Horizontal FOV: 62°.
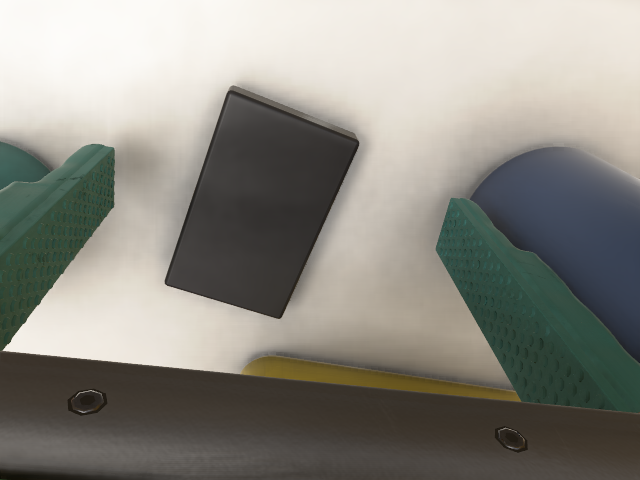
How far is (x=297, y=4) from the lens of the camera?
19.8 centimetres

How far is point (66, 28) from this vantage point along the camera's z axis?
0.642 feet

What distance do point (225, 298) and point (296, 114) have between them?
0.285ft

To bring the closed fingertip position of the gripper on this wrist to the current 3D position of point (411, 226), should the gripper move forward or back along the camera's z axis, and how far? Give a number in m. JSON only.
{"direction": "forward", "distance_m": 0.034}

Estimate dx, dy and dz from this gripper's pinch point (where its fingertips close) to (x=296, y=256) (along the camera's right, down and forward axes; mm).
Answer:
(4, 22, 21)

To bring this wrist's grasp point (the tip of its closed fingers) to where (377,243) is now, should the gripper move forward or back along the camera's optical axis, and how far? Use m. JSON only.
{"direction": "forward", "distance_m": 0.037}

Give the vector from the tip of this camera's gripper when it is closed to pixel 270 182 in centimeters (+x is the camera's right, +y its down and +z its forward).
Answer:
(-0.6, -0.8, 0.5)

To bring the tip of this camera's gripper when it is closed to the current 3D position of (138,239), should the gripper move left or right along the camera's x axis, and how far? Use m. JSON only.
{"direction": "left", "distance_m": 0.067}

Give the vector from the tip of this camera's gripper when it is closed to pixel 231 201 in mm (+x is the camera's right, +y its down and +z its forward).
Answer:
(-22, -1, 8)

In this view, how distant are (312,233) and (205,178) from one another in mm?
50

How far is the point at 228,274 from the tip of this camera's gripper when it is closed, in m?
0.046

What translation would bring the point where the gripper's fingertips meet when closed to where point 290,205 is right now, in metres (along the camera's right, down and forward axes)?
(0.002, 0.001, 0.010)

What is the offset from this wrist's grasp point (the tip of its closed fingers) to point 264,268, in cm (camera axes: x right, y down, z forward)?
(-1.0, 2.7, 2.2)

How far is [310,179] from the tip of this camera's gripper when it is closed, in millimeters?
15

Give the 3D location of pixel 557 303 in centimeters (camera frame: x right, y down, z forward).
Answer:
(6.3, 1.7, 14.0)

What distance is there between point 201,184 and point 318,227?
5.1 cm

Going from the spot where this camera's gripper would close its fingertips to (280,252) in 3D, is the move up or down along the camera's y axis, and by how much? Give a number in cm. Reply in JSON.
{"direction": "down", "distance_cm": 2.0}

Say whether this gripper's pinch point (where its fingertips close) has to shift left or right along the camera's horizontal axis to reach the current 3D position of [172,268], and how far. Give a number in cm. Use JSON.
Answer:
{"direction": "left", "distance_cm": 5.0}

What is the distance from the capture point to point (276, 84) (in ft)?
0.688

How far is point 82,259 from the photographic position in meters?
0.237
